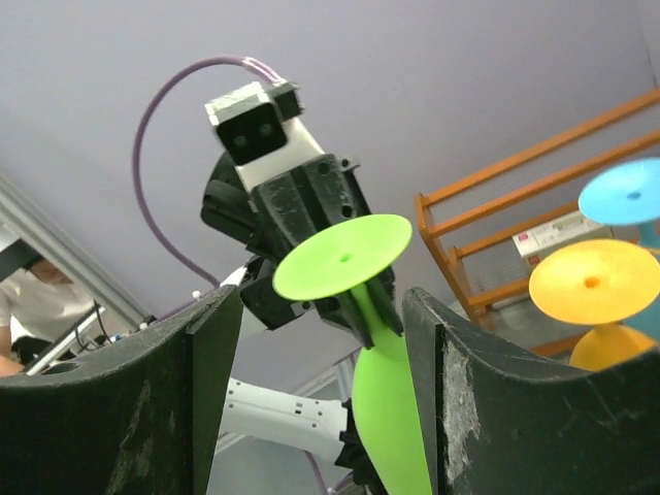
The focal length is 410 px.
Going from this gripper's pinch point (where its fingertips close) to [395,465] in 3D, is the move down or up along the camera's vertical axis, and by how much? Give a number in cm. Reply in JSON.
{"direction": "down", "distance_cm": 11.2}

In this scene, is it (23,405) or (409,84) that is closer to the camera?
(23,405)

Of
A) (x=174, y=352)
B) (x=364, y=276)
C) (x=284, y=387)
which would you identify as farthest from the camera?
(x=284, y=387)

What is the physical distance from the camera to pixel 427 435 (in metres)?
0.113

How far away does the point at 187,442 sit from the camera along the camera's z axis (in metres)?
0.096

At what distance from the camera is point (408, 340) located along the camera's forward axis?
0.141 metres

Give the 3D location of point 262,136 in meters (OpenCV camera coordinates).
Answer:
(-0.049, -0.070, 0.263)

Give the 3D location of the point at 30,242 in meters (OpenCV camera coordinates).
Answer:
(-0.494, -0.003, 0.644)

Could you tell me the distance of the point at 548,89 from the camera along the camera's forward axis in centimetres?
72.1

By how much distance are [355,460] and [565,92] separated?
2.328 ft

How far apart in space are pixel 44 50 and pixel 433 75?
0.602 m

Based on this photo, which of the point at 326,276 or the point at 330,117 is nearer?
the point at 326,276

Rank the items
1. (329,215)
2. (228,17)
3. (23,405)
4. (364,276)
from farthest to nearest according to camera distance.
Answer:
(228,17) > (329,215) > (364,276) > (23,405)

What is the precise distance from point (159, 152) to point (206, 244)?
0.179 metres

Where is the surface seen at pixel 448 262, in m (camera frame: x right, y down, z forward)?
(0.150, 0.024, 0.550)

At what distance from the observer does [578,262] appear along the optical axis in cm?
28.2

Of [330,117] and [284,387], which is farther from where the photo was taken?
[284,387]

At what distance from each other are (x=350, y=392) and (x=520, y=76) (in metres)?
0.658

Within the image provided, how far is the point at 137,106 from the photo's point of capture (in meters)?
0.637

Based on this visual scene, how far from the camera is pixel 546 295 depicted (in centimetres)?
27.4

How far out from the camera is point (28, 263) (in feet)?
2.720

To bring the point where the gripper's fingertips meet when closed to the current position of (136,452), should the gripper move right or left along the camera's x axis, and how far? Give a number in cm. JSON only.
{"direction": "left", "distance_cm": 3.3}

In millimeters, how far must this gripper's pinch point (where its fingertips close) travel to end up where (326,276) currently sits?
43

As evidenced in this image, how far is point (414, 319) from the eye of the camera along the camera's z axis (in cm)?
13.2

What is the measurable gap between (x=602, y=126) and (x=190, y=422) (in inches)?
22.47

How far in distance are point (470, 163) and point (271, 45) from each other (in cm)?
40.5

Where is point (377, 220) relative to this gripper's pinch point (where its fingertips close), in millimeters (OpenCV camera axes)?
(24, -30, 64)
